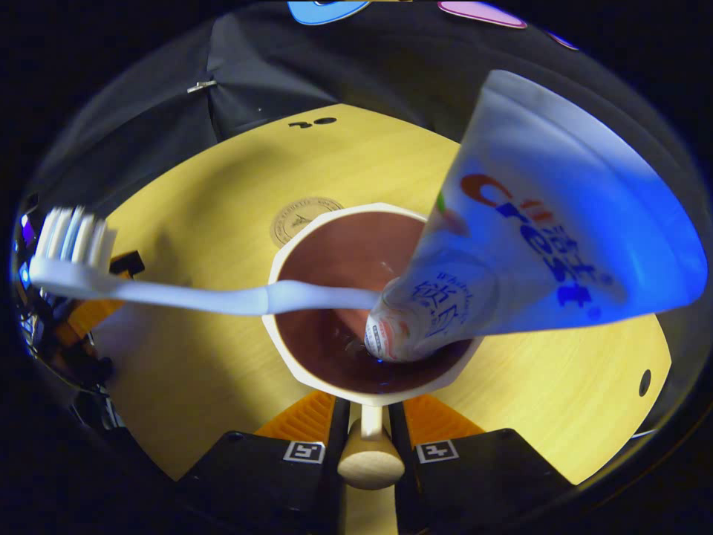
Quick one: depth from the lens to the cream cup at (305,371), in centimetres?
Estimated at 8.1 centimetres.
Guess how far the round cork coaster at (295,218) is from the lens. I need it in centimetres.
That's 27.4 centimetres.
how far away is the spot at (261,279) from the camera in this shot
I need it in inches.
That's 9.1 inches.
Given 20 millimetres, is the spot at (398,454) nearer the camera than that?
nope
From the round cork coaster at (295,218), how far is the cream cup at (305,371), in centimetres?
Estimated: 22.9 centimetres.
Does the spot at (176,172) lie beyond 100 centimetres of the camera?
nope
